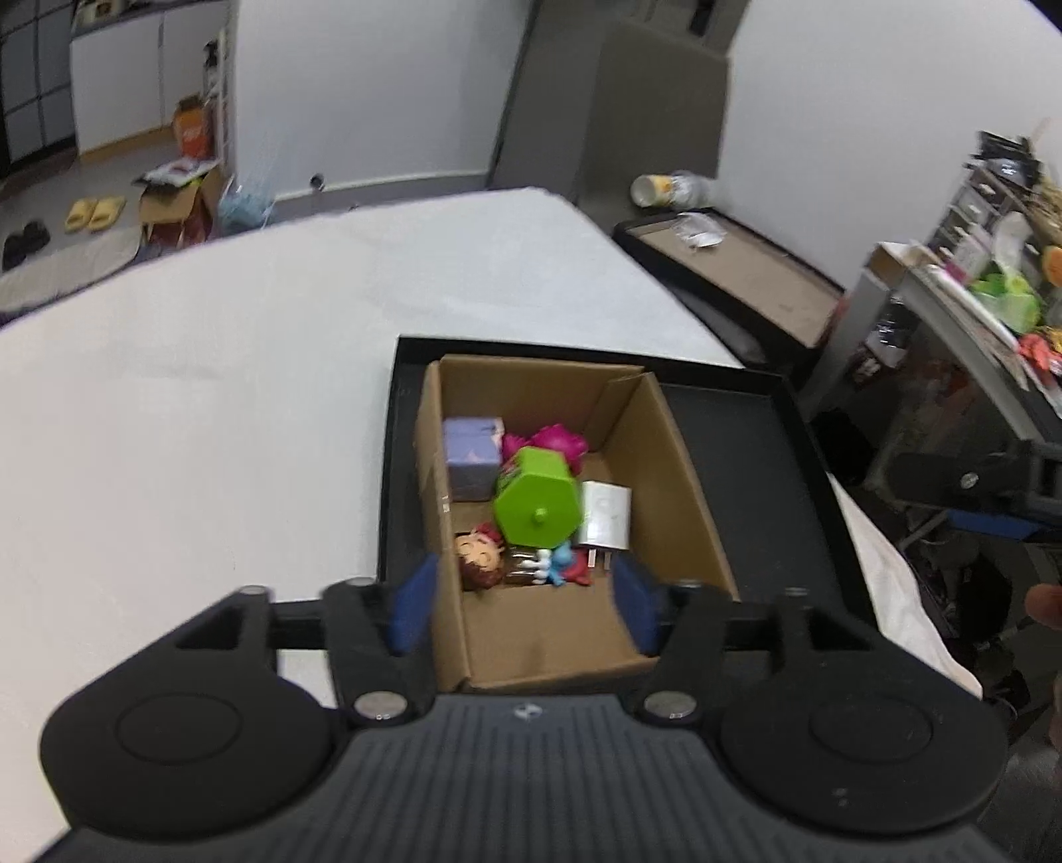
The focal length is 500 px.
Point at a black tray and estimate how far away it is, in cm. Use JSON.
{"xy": [750, 437], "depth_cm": 44.2}
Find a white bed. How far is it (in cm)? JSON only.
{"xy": [198, 397], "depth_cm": 33.9}
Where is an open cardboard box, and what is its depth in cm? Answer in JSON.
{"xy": [671, 457], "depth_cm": 29.1}
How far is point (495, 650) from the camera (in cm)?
26.8
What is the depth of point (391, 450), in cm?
33.8
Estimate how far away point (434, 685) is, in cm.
25.7
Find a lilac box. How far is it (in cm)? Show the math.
Position in the image: (469, 457)
Edges: (473, 417), (473, 501)
Apparent size = 501 − 417 = 84 px
Actual size ≈ 5.5 cm
Depth = focal length × actual size ÷ apparent size = 500 × 5.5 ÷ 84 = 32.7 cm
